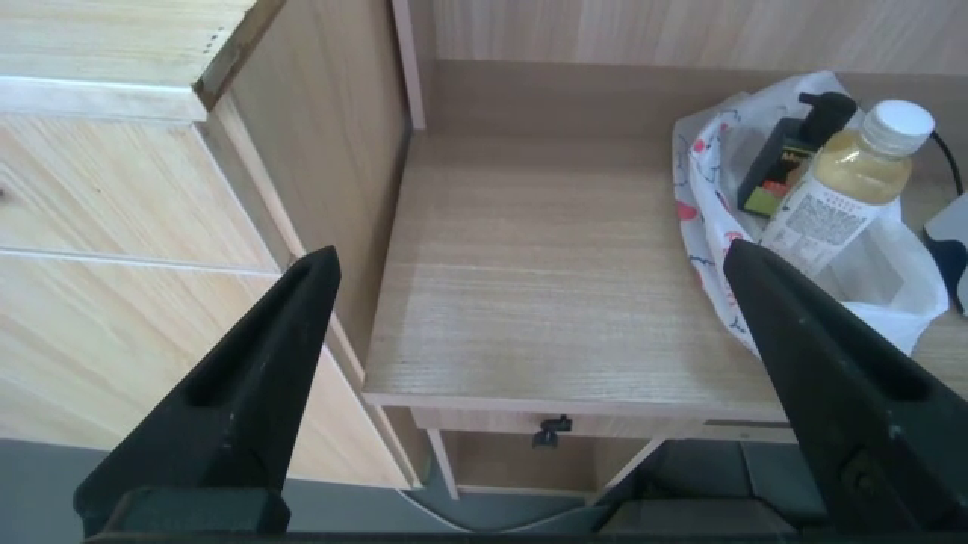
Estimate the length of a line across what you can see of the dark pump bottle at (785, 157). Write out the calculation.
Actual size: about 12.8 cm
Edge pixels: (744, 210), (836, 92)
Size in the image = sqrt((836 - 744)^2 + (210 - 92)^2) = 150 px
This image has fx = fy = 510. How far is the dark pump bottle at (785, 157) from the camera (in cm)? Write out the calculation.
Distance = focal length * actual size / size in the image = 510 * 12.8 / 150 = 43.5 cm
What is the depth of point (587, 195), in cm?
52.8
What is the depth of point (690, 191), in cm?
48.6
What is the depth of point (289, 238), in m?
0.34
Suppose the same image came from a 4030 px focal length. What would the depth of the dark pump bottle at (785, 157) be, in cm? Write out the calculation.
Distance = focal length * actual size / size in the image = 4030 * 12.8 / 150 = 343.9 cm
